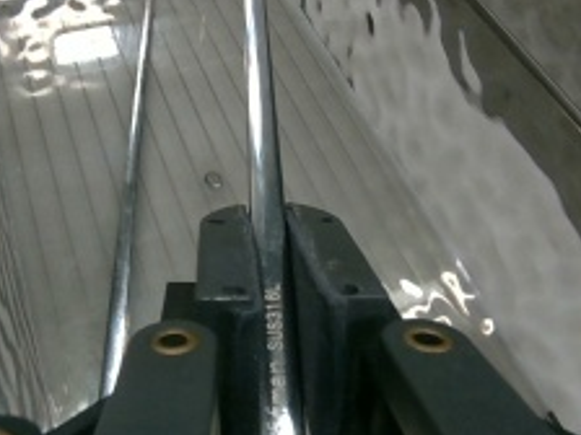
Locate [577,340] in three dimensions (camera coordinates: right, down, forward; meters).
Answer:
(0.081, 0.035, 0.173)

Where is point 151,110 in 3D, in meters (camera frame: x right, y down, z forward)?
(-0.057, -0.044, 0.225)

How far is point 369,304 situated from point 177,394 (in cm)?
3.1

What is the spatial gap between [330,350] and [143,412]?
0.030m

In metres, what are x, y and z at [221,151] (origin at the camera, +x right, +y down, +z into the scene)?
(-0.028, -0.026, 0.221)

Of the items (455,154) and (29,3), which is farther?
(29,3)

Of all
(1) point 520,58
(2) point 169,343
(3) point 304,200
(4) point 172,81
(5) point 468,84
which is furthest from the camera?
(4) point 172,81

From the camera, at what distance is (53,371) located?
165 millimetres

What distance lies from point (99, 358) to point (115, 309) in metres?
0.017

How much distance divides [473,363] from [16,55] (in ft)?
0.747

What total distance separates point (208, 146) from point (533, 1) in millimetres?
136

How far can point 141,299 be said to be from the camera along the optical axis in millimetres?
183

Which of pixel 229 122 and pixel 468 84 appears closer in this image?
pixel 468 84

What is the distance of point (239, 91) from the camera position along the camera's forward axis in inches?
9.40

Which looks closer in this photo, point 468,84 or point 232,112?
point 468,84

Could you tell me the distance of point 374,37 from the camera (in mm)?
223

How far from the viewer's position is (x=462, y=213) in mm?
203

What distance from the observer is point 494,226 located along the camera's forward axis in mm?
191

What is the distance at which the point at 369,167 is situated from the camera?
0.754 ft

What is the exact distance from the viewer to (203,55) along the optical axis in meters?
0.246

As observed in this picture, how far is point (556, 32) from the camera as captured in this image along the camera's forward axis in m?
0.220

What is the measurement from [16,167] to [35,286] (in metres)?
0.051

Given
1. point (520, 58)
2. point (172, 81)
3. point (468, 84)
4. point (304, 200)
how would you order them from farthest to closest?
point (172, 81) → point (304, 200) → point (468, 84) → point (520, 58)
